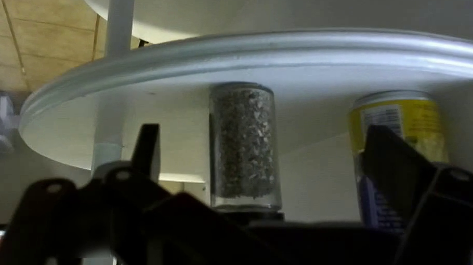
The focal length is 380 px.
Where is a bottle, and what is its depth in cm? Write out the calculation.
Position in the image: (245, 148)
Opposite edges: (241, 82), (247, 218)
Apparent size = √((247 − 241)² + (218 − 82)²) = 136 px
Physical size ≈ 8.1 cm
Distance = focal length × physical size ÷ apparent size = 380 × 8.1 ÷ 136 = 22.6 cm
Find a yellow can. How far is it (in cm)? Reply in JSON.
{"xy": [422, 121], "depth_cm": 24.2}
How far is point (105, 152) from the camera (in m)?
0.40
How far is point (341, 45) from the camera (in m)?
0.22
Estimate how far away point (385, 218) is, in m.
0.23
